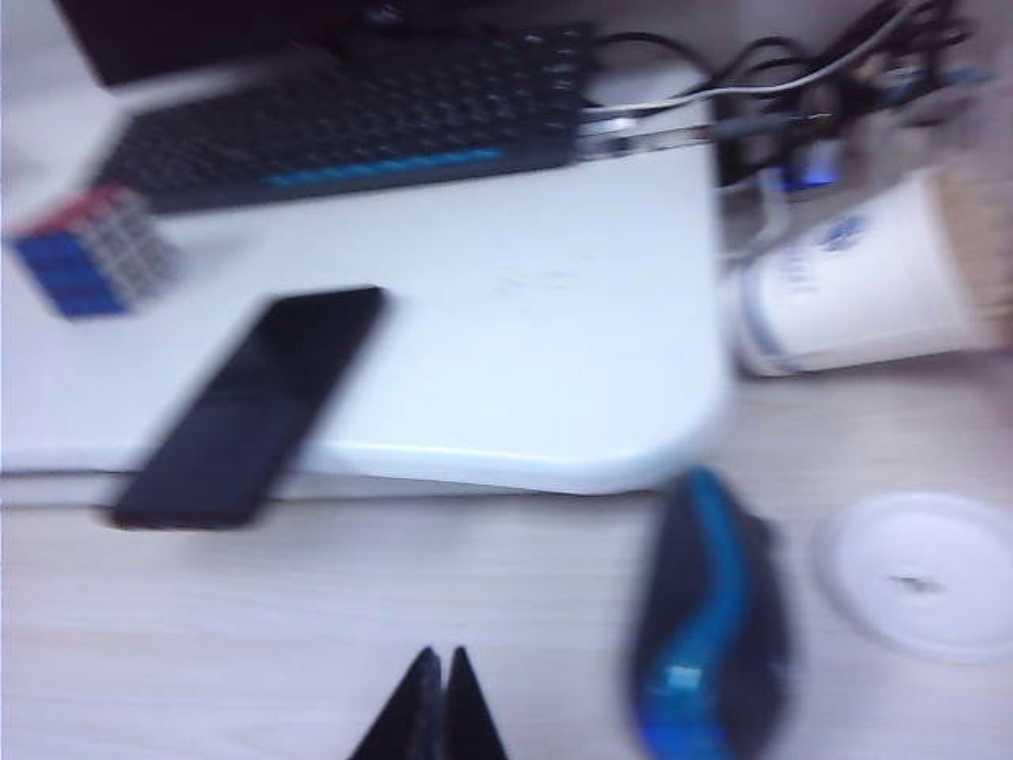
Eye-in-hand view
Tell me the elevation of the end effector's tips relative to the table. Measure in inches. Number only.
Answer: 5.9
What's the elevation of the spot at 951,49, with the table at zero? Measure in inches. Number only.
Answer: 2.6
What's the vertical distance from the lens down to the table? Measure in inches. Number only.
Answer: 9.1
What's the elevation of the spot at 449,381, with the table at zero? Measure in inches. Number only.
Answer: 2.3
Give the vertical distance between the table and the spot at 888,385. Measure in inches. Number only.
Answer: 0.0
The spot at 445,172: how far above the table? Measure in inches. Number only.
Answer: 2.7
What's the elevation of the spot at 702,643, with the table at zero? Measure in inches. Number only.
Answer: 2.2
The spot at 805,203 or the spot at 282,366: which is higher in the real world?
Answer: spot at 282,366
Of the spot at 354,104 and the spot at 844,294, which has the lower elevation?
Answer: spot at 844,294
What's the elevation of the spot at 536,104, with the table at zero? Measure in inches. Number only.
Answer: 3.4
